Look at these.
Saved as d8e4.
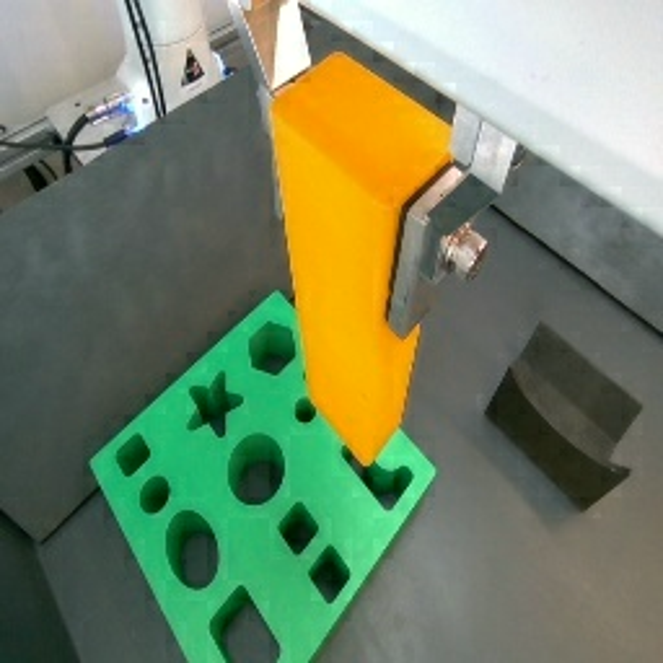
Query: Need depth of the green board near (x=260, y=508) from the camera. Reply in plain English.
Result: The green board near (x=260, y=508) lies at roughly 35.8 cm from the camera.
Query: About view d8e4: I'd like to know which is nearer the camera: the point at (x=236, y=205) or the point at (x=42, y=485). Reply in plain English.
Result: Measured from the camera, the closer of the point at (x=236, y=205) and the point at (x=42, y=485) is the point at (x=42, y=485).
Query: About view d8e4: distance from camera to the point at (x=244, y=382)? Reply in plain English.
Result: Looking through the camera, the point at (x=244, y=382) is about 41.6 cm away.
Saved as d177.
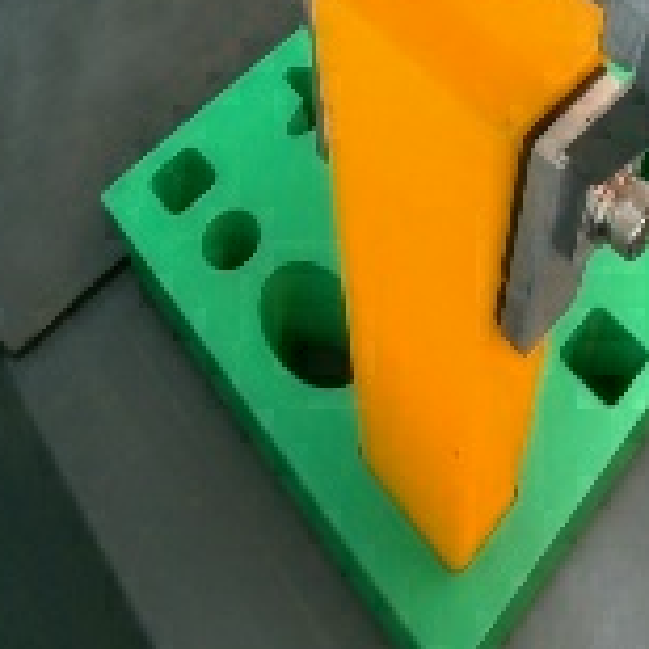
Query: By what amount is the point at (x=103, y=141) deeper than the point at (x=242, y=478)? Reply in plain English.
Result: The point at (x=103, y=141) is more remote from the camera than the point at (x=242, y=478) by 5.5 cm.
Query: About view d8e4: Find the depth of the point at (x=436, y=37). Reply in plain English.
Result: From the lens, the point at (x=436, y=37) is about 7.5 cm away.
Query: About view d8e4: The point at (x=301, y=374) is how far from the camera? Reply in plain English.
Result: Relative to the camera, the point at (x=301, y=374) sits at a depth of 42.3 cm.
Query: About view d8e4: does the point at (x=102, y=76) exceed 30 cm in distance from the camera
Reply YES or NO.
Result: YES
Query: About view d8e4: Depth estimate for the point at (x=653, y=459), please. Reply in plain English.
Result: The camera sees the point at (x=653, y=459) at a depth of 43.8 cm.
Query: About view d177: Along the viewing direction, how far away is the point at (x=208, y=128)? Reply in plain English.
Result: The distance from the camera to the point at (x=208, y=128) is 33.4 cm.
